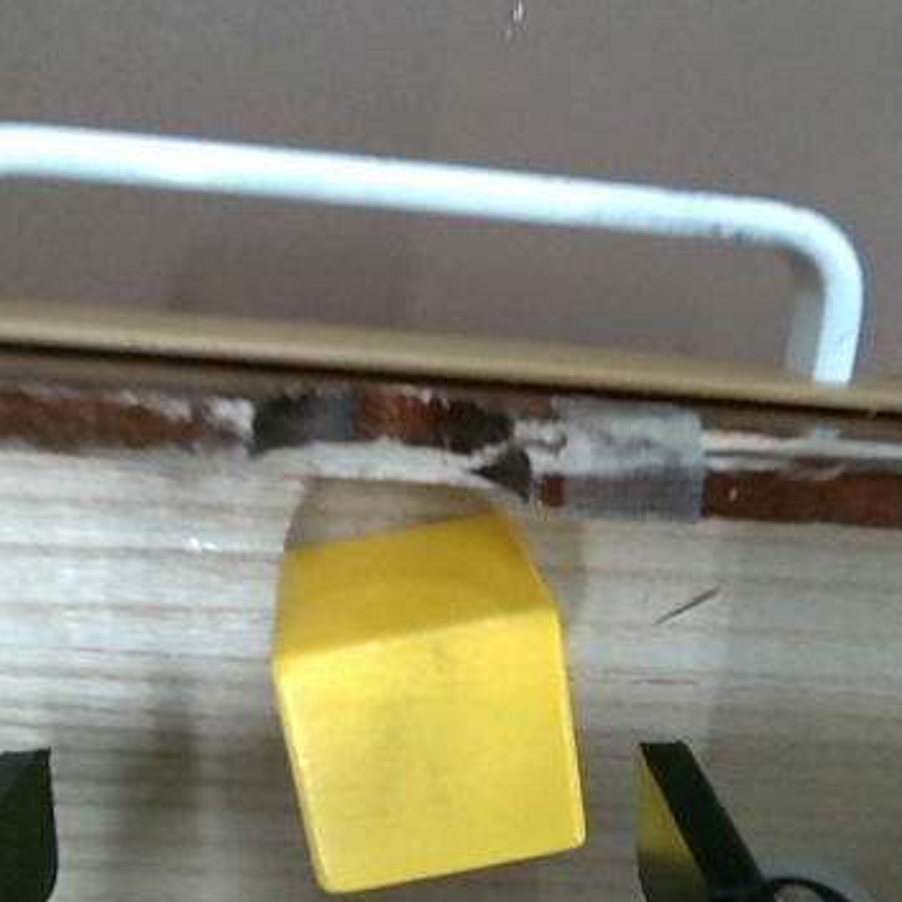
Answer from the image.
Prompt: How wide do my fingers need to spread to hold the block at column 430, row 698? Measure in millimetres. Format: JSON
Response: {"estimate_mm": 49}

